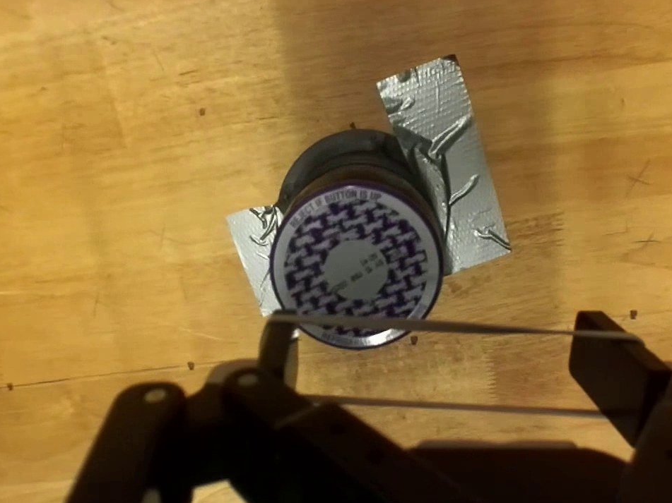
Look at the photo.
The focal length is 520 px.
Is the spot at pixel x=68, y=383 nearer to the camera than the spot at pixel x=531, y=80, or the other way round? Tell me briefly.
Pretty sure it's the spot at pixel x=531, y=80.
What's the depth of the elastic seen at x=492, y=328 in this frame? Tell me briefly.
Maybe 33.1 centimetres.
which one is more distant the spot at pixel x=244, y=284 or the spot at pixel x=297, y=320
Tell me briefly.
The more distant is the spot at pixel x=244, y=284.
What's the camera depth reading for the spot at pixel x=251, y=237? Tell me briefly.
The spot at pixel x=251, y=237 sits about 33.0 centimetres away.
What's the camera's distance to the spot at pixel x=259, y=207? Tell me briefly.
32.6 centimetres from the camera.
